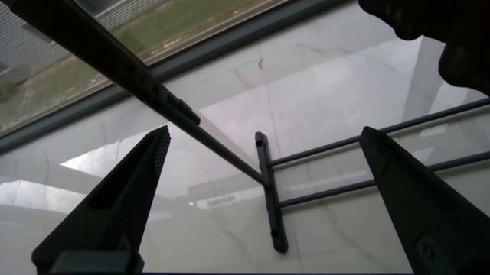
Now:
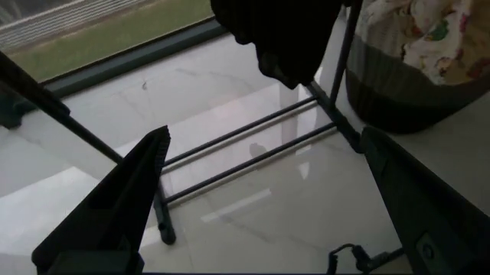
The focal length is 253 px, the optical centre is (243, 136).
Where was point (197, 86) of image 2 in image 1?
[322, 67]
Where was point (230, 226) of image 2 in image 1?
[353, 251]
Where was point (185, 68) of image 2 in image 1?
[308, 42]
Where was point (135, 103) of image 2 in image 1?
[249, 84]
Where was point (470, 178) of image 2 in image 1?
out of view
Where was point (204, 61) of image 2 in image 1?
[333, 32]
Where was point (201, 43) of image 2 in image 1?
[331, 7]
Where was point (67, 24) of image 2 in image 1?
out of view
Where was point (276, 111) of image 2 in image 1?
[436, 110]
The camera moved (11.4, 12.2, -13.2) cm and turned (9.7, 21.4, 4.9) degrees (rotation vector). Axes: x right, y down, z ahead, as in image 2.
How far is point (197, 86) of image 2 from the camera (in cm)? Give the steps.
Match in image 1: (322, 67)
Lens distortion: small
Without the rotation = (322, 67) rotated by (-9.7, -21.4, -4.9) degrees = (220, 111)
Disparity in y = 111 - 86 = 25 px
Pixels from centre = 111 - 136 = -25 px
Depth = (focal length · move down - pixels from centre · move ahead) / disparity = (253 · 12.2 - (-25) · (-13.2)) / 25 = (3086.6 - 330) / 25 = 2756.6 / 25 = 110.3 cm
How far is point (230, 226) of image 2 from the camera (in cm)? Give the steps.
Match in image 1: (353, 251)
Lens distortion: small
Without the rotation = (353, 251) rotated by (-9.7, -21.4, -4.9) degrees = (268, 287)
Disparity in y = 287 - 226 = 61 px
Pixels from centre = 287 - 136 = 151 px
Depth = (focal length · move down - pixels from centre · move ahead) / disparity = (253 · 12.2 - 151 · (-13.2)) / 61 = (3086.6 - (-1993.2)) / 61 = 5079.8 / 61 = 83.3 cm
